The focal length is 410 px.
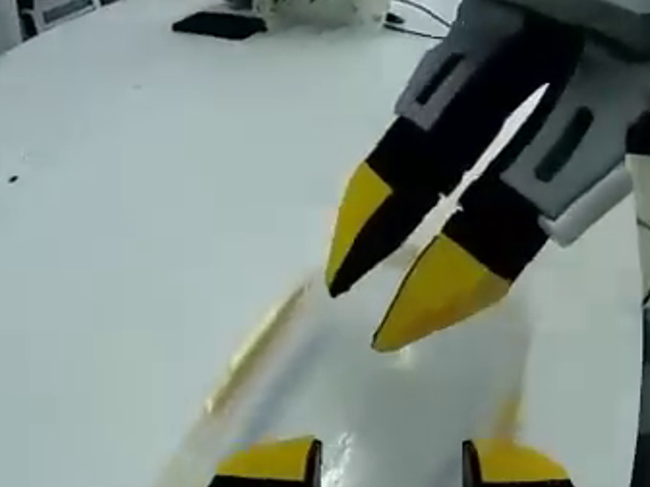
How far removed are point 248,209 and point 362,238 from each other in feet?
0.630

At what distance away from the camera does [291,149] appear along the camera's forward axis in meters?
0.379

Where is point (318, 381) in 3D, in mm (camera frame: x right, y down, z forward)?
(-5, 78, 225)

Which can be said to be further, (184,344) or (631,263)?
(631,263)

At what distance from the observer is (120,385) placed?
0.695ft

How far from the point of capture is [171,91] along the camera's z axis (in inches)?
18.01

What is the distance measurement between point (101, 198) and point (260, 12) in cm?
54.1

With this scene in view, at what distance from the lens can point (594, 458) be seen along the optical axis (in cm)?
18.8

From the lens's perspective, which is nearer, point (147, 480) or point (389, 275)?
point (147, 480)

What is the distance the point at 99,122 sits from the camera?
0.405 meters

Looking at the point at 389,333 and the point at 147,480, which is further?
the point at 147,480

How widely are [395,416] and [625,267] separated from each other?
26.9cm

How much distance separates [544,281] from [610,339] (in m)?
0.073

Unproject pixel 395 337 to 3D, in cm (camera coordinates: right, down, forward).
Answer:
(2.2, 3.0, 12.7)

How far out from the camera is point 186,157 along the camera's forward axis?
363 millimetres

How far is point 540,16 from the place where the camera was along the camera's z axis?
10.7 centimetres

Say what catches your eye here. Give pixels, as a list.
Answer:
- clear food container (364, 433)
- white worktop (33, 219)

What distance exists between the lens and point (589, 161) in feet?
0.300
